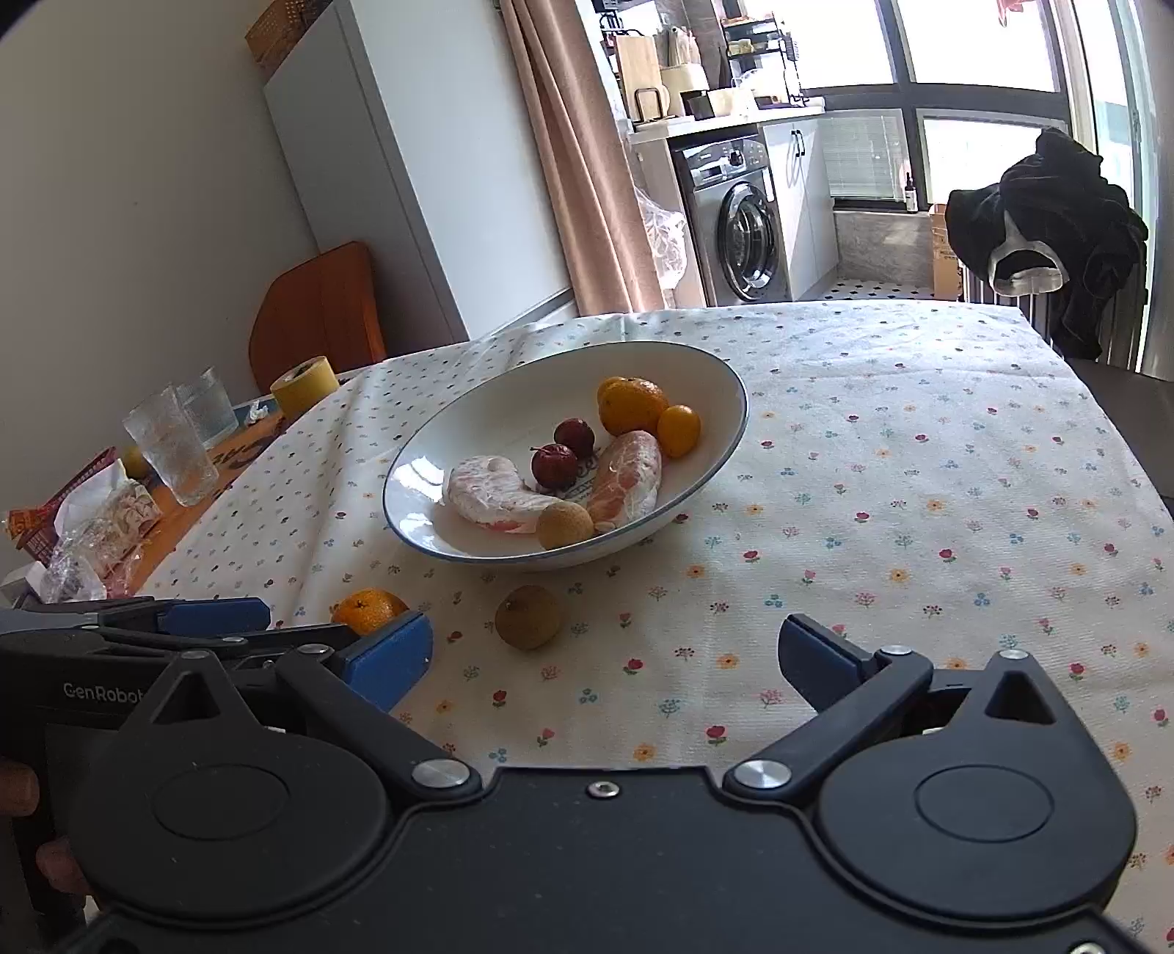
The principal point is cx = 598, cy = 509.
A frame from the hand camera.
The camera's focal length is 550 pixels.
Hey, could you tell me where the yellow tape roll sits relative to the gripper camera? Give me x, y, z in centimeters, with the axes defined as x right, y down, z forward.
=> [-34.9, -11.1, 55.6]
